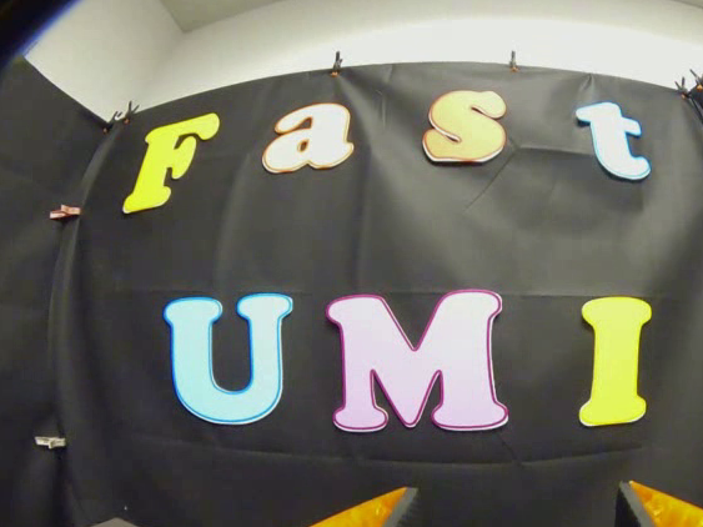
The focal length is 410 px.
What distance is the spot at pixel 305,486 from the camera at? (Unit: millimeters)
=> 769 millimetres, roughly.
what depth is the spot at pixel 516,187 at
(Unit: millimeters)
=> Maybe 877 millimetres.
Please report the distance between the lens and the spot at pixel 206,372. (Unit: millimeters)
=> 893 millimetres from the camera.
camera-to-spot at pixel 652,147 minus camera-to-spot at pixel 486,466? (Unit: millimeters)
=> My estimate is 150 millimetres.
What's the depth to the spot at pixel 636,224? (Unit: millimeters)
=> Close to 778 millimetres.
